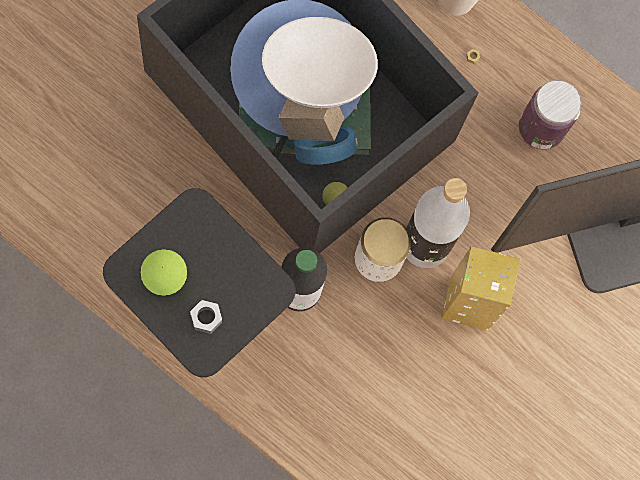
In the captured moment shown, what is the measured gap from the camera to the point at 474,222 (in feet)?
7.533

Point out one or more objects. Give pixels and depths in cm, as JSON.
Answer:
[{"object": "jar", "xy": [550, 114], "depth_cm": 221.7}]

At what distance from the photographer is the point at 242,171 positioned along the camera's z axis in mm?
2234

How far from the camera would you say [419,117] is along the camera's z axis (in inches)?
91.74

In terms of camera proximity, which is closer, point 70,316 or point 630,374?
point 630,374

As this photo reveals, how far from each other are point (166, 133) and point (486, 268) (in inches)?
21.98

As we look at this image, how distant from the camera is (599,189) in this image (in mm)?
1936

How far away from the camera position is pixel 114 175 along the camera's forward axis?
227.7 centimetres

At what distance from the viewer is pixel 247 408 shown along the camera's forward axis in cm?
220.1

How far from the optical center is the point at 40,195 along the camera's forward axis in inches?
89.03

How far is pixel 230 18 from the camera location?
7.713 feet

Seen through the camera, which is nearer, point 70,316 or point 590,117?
point 590,117

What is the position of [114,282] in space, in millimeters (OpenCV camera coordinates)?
(-281, 58, 2030)

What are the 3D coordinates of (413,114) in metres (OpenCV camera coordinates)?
(0.147, -0.197, 2.331)

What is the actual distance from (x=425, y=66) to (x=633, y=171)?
1.351 feet

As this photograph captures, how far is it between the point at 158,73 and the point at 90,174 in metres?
0.188

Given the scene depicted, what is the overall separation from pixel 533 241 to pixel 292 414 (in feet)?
1.437

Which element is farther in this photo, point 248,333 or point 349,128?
point 349,128
